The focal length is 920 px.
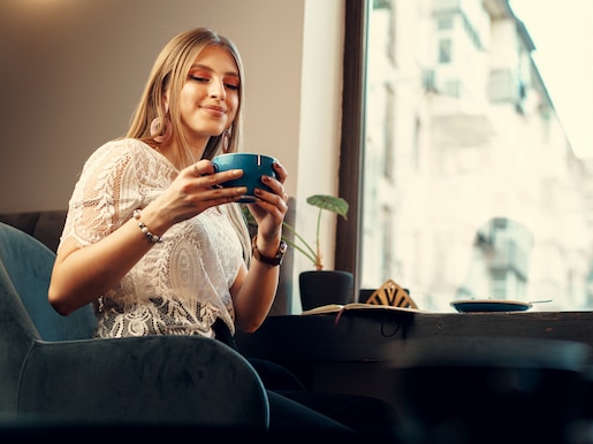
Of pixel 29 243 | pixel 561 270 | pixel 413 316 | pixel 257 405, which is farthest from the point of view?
pixel 561 270

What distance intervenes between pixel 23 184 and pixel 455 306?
1727mm

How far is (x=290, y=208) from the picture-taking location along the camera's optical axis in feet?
8.72

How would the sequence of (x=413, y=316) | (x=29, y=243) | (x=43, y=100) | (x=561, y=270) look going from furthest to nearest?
(x=43, y=100), (x=561, y=270), (x=413, y=316), (x=29, y=243)

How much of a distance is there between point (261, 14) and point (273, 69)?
0.64ft

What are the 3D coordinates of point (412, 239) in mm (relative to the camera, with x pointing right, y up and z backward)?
(358, -55, -2819)

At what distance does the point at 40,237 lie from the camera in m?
2.84

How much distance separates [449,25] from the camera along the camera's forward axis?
9.43 feet

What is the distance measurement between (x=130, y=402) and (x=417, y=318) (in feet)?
3.44

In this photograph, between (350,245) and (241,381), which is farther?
(350,245)

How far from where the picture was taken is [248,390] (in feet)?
3.77

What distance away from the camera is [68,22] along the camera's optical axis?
323cm

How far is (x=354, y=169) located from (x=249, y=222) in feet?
1.65

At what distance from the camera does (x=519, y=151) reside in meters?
2.70

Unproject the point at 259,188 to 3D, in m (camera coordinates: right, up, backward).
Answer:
(-0.06, 0.05, -1.41)

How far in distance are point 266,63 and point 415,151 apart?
0.53 m

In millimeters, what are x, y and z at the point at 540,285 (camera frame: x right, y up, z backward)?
(691, -181, -2590)

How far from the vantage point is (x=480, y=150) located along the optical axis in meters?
2.75

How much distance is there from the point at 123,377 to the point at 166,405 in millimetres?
69

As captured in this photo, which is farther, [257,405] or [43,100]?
[43,100]

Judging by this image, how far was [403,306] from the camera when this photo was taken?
90.6 inches

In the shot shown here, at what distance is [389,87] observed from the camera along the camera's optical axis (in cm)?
293

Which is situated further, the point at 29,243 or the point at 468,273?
the point at 468,273
